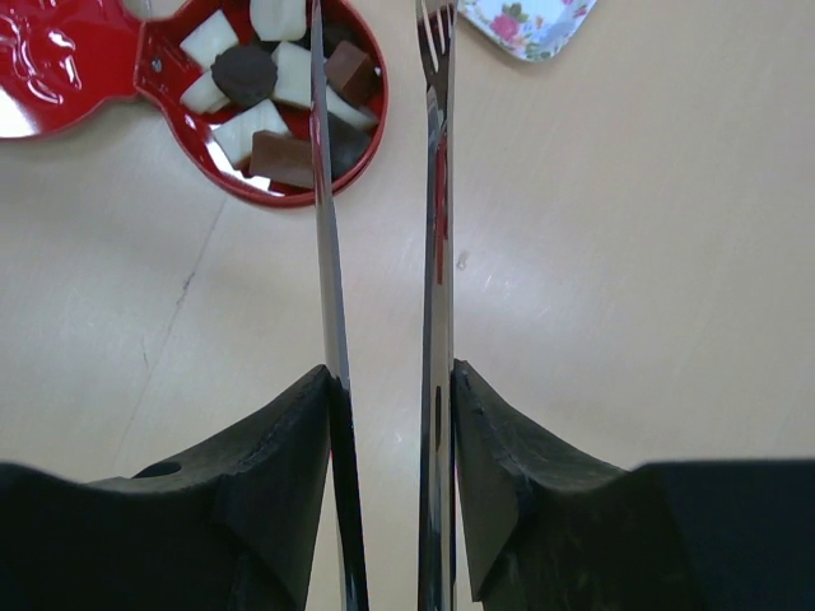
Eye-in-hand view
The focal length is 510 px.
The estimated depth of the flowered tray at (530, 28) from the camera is 290 mm.
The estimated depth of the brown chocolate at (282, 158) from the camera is 239 mm.
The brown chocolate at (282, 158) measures 29 mm across.
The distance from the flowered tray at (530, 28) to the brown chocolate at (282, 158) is 167 mm.
